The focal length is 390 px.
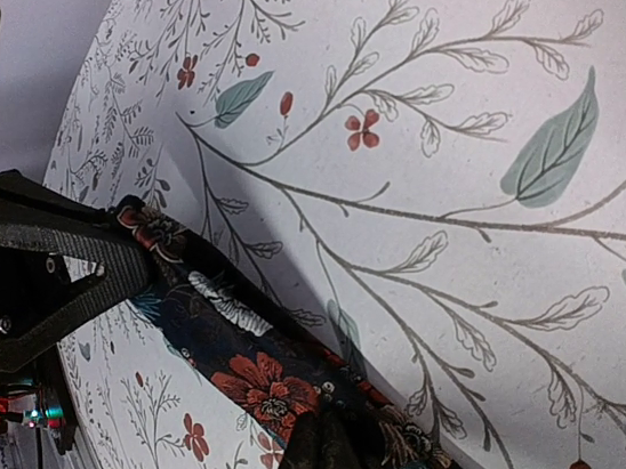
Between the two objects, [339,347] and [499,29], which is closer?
[499,29]

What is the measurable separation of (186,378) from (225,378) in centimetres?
5.2

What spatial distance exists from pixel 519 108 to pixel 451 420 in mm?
73

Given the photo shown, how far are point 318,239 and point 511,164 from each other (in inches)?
2.19

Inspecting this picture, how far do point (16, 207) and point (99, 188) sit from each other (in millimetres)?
128

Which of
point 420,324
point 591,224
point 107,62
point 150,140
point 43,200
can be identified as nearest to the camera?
point 591,224

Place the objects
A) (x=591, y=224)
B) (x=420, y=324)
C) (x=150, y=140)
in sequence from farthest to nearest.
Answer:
(x=150, y=140) → (x=420, y=324) → (x=591, y=224)

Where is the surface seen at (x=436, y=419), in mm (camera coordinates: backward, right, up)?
(-82, 29, -44)

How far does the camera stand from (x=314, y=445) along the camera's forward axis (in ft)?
0.25

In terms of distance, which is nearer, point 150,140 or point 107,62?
point 150,140

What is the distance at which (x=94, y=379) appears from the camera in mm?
214

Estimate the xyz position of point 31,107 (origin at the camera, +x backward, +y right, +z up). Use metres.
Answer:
(-0.356, -0.329, 0.146)

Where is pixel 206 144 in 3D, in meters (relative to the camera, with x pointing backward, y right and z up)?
(-0.150, -0.043, 0.036)

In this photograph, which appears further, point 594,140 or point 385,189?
point 385,189

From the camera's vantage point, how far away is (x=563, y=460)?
62mm

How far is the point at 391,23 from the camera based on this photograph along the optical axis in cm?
9.9

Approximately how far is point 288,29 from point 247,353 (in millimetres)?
109

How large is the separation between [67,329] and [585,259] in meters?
0.15

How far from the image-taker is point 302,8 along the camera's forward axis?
4.84 inches

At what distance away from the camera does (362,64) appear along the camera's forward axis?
10.5cm

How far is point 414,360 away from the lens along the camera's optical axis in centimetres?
8.8

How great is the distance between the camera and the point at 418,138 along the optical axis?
92mm

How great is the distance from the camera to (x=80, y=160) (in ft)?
0.87
